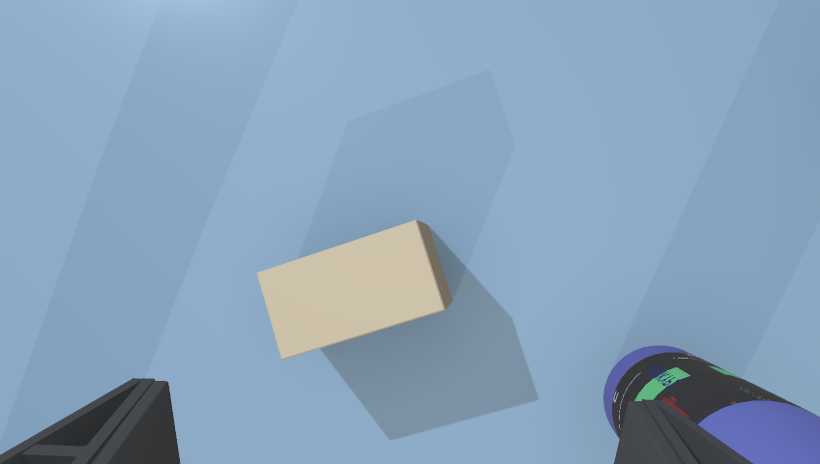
What lateral offset separates the block from the gripper's fingertips (centimetres)? Answer in a sentence.

The sideways correction needed to align the end effector with the block is 1.9 centimetres to the left.

what's the forward distance to the block from the fingertips along the approach axis
[centimetres] Answer in a sentence.

Projected onto the approach axis, the distance from the fingertips to the block comes to 10.5 centimetres.

Would lining up on the spot at pixel [673, 159] mean heading right?

yes

Side offset from my fingertips to the spot at pixel [554, 452] (centimetres)? Answer in a sentence.

I need to move sideways to line up with the spot at pixel [554, 452], and the move is 6.0 centimetres to the right.

In the direction the gripper is pointing, how far off is the spot at pixel [214, 394] (centimetres)? Answer in a sentence.

Ignoring sideways offset, the spot at pixel [214, 394] is ahead of the fingertips along the tool axis by 12.9 centimetres.

